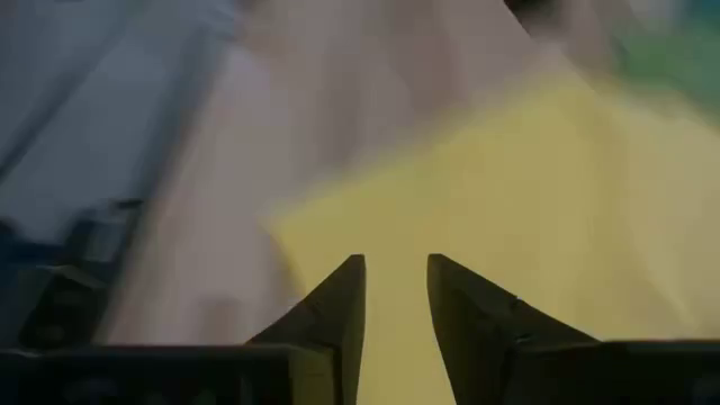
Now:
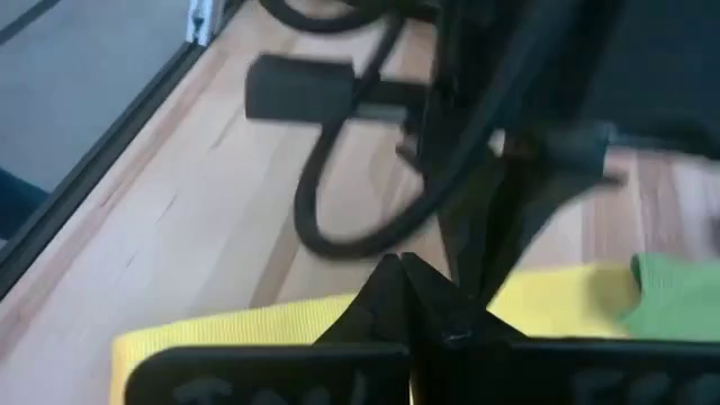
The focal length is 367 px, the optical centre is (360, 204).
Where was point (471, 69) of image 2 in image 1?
moved
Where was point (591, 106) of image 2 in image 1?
moved
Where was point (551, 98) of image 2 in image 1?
moved
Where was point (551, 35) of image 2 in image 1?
moved
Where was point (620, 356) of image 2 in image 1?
on the gripper
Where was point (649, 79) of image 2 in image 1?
moved
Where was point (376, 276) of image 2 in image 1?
on the gripper
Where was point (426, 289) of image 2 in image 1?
on the gripper
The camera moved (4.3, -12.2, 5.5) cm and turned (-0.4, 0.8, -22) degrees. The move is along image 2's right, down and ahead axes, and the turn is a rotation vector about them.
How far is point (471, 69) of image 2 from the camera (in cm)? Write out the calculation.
Same point in image 1: it moved, so can't triangulate
Depth by eye ≈ 11.0 cm
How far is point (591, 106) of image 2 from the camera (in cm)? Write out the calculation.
Same point in image 1: it moved, so can't triangulate
Depth by eye ≈ 8.3 cm
